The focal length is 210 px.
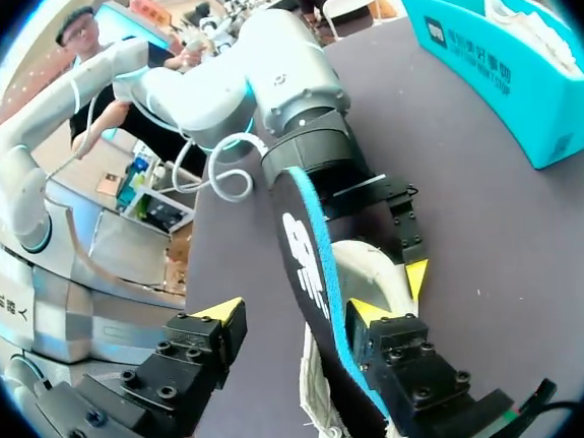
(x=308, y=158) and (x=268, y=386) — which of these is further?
(x=268, y=386)

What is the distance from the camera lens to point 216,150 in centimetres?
24.8

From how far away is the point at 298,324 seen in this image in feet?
0.80

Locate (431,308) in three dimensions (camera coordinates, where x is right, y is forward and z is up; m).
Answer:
(0.136, 0.163, -0.087)

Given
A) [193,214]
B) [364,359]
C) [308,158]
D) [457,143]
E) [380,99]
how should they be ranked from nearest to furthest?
[364,359] → [308,158] → [457,143] → [380,99] → [193,214]

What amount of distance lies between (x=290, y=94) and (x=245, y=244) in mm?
252

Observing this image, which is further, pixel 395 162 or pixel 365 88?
pixel 365 88

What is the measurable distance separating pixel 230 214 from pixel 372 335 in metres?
0.38

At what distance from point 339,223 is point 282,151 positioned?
0.464 feet

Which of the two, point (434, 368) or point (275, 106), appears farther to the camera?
point (275, 106)

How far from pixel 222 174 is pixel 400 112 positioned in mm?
401

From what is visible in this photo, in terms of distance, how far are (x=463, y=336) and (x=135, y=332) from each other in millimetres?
756

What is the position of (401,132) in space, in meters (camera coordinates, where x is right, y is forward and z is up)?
(0.151, 0.252, 0.121)

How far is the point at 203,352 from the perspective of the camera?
0.213 ft

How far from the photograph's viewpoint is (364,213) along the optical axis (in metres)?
0.25

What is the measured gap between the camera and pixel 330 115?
155 mm

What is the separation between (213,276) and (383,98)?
43.9 cm

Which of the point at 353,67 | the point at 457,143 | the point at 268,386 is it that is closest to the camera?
the point at 457,143

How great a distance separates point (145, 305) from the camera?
0.57m

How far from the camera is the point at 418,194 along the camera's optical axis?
0.21m

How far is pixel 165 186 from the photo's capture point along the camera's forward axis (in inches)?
67.06

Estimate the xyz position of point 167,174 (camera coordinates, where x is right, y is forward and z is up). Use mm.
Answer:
(-1177, 1738, 423)

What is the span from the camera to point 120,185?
1.56 meters
